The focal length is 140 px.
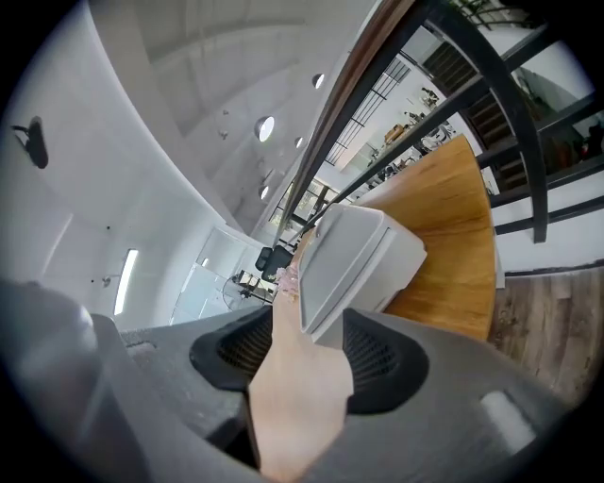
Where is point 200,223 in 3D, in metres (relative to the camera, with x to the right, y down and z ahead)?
(-2.413, -0.384, 2.877)

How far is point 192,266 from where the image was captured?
2.805 meters

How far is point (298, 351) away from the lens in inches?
13.48

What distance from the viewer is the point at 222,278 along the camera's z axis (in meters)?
2.877

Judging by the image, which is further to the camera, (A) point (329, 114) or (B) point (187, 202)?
(B) point (187, 202)

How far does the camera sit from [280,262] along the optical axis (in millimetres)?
1873

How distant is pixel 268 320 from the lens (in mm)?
87

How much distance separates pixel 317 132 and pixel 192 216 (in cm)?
360.3

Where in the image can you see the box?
(359, 259)

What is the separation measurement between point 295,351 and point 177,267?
12.150ft

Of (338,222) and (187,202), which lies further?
(187,202)

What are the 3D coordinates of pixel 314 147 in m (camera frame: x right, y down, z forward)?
(0.033, -0.294, 0.408)

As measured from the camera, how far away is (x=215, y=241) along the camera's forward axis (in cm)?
313.3

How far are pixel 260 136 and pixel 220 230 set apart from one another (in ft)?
7.425

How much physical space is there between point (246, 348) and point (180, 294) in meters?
3.974

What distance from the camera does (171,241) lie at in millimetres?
2587

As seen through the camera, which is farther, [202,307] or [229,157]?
[229,157]

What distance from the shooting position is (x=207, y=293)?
272.1 centimetres
